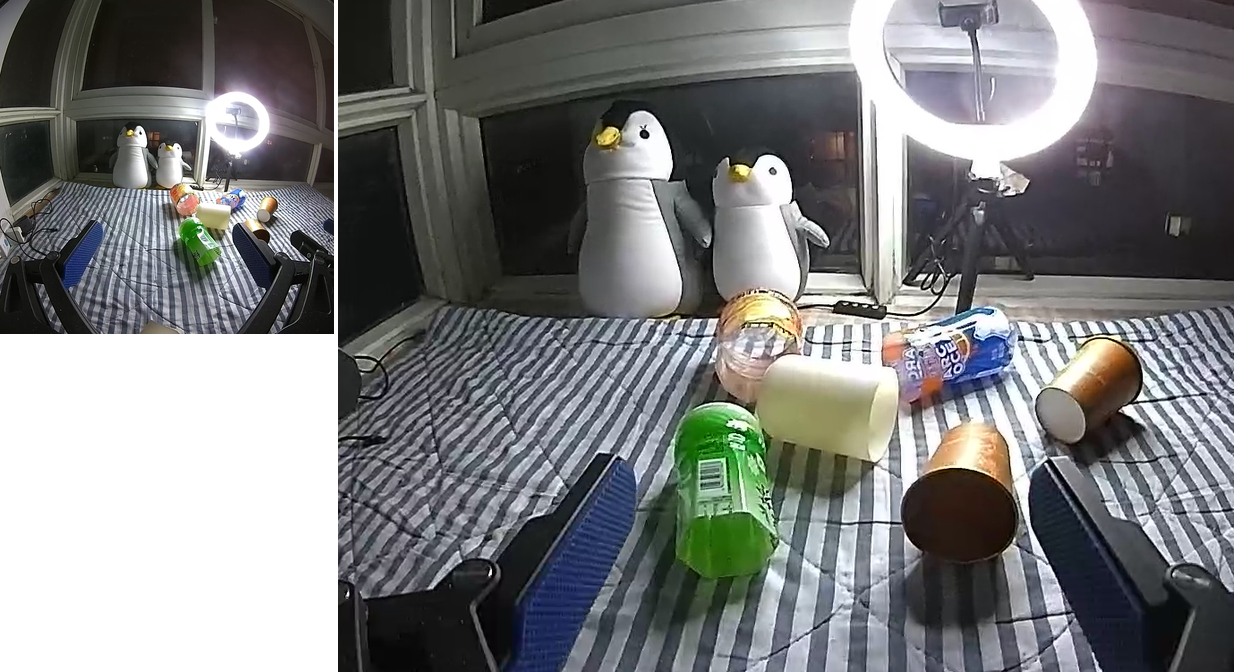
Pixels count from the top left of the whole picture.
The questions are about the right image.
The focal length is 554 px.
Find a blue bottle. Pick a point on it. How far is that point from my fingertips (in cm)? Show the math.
Where the fingertips would meet: pixel (834, 462), depth ~ 12.9 cm
Blue bottle: pixel (949, 357), depth ~ 49.5 cm
Ahead = object depth - fingertip depth = 49.5 - 12.9 = 36.6 cm
Right of the fingertips ~ 10.8 cm
Down from the fingertips ~ 0.7 cm
Total distance = sqrt(ahead**2 + right**2 + down**2) = sqrt(36.6**2 + 10.8**2 + 0.7**2) = 38.2 cm
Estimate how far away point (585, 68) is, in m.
0.679
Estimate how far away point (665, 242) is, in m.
0.690
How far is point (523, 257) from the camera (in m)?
0.876
